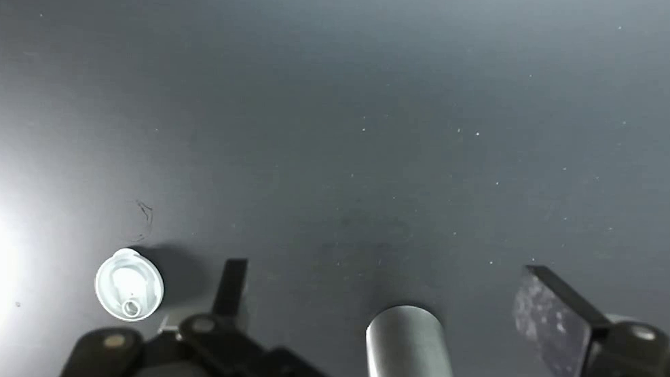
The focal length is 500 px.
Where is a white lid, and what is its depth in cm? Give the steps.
Pixel: (128, 284)
Edge pixels: (104, 261), (154, 312)
Apparent size = √((154 − 104)² + (312 − 261)²) = 71 px
Real size ≈ 8.9 cm
Depth = focal length × real size ÷ apparent size = 500 × 8.9 ÷ 71 = 62.7 cm
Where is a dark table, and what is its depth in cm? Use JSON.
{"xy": [296, 113], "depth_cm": 55.1}
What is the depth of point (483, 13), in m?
0.497
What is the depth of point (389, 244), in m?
0.587
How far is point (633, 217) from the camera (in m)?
0.545
